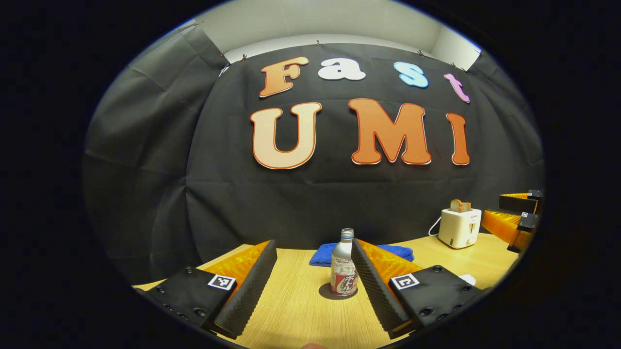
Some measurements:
> I'd like the distance from the camera to point (288, 77). Give it in metres.
0.610
> What's the spatial distance between point (349, 172) and point (258, 255), in metres?
0.486
> Give me the difference in range between point (349, 172) and point (258, 255), the first being farther. Give it in metres.
0.441
> If I'm looking through this camera, how far away is point (361, 258), in metres?
0.106
> Point (361, 258) from point (218, 171), distance, in metres?
0.648
> Need depth of point (251, 209) from the camera. Give it in metres.
0.579
